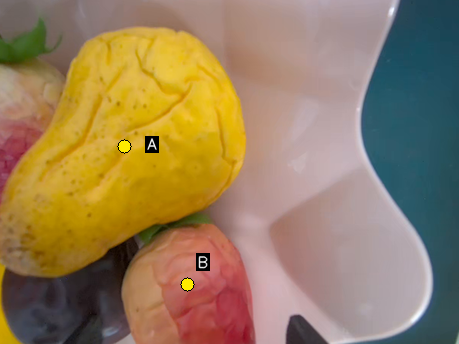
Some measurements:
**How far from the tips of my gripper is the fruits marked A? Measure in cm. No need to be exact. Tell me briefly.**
It measures 7 centimeters.

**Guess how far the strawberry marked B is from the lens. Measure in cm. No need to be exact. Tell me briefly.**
Close to 8 centimeters.

